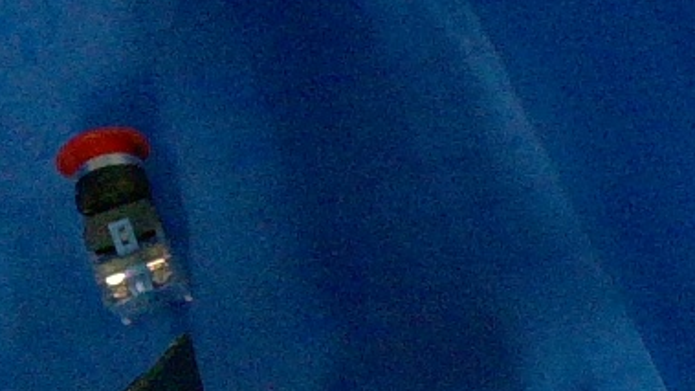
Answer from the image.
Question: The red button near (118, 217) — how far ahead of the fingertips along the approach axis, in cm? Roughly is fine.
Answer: 18 cm.

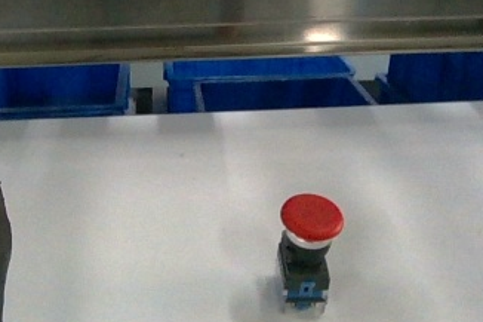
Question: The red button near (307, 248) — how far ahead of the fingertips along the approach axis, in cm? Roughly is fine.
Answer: 18 cm.

